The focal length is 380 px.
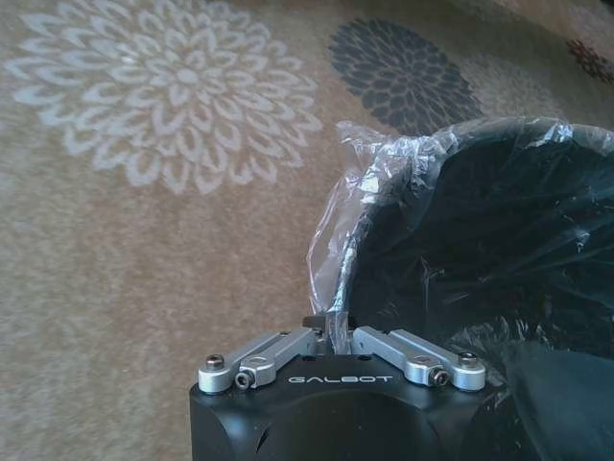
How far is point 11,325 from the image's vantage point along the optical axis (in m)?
0.37

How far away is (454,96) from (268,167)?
0.53m

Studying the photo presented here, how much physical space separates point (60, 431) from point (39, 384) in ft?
0.16

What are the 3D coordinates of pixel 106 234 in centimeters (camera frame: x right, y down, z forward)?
(-23.9, -0.1, 44.1)

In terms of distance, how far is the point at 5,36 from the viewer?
1.683 feet

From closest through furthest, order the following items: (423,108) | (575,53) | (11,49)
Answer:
(11,49), (423,108), (575,53)

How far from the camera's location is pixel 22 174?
439mm

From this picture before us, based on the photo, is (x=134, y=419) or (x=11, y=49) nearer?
(x=134, y=419)

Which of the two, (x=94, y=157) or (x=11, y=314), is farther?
(x=94, y=157)

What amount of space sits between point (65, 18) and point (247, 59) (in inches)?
10.88

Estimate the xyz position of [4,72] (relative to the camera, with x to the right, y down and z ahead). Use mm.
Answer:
(-399, -213, 489)

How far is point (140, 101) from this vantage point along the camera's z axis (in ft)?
1.78

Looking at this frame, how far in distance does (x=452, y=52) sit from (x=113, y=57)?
78.5 cm

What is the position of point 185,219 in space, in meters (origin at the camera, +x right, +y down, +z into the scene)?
(-0.160, -0.021, 0.486)

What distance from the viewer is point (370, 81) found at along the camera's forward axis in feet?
2.52

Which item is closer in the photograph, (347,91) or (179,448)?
(179,448)

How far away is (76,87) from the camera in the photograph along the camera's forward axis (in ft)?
1.69

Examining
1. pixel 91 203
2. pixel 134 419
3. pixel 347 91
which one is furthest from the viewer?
pixel 347 91

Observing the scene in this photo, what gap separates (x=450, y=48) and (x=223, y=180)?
0.75 metres

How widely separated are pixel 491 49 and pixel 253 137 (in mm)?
825

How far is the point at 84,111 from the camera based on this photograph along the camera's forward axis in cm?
50.4

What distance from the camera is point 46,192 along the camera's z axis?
1.440 ft

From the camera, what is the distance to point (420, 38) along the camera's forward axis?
922mm
